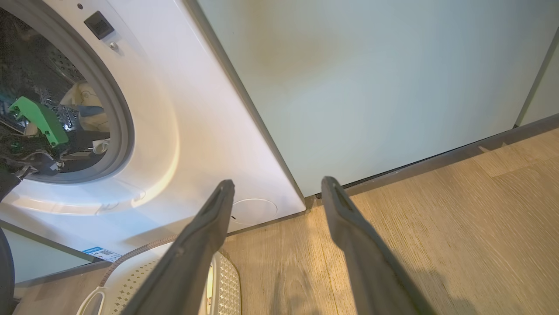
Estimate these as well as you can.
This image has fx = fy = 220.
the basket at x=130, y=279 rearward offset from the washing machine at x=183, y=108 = 19.2 cm
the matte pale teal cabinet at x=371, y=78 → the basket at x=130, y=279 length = 61.7 cm
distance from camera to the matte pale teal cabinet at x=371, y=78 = 27.0 cm
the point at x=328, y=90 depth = 27.6 cm
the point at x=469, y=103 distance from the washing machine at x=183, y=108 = 41.5 cm
